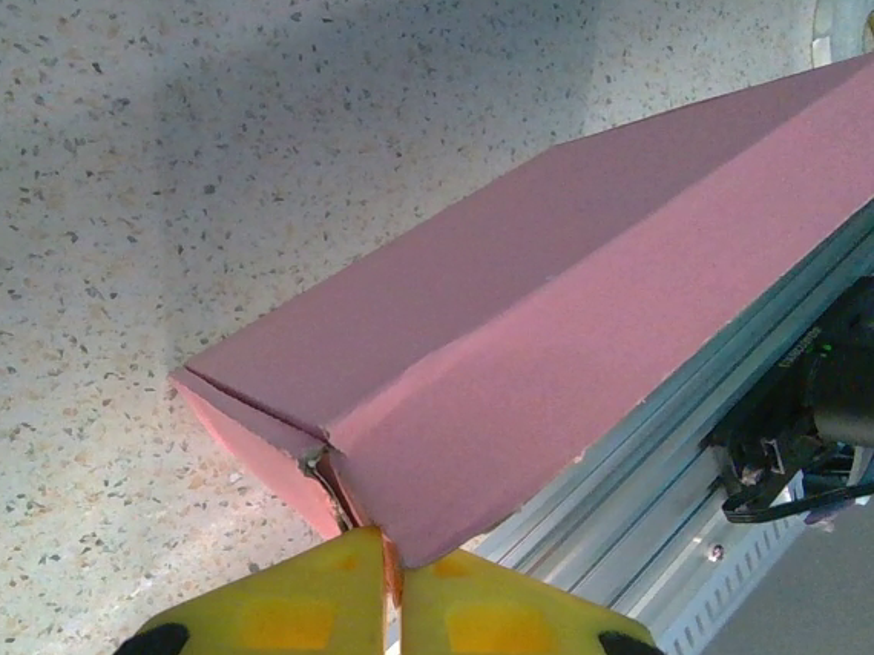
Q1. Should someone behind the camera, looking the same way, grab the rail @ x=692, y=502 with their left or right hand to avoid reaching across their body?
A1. Right.

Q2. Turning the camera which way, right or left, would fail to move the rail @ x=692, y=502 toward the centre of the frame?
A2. Left.

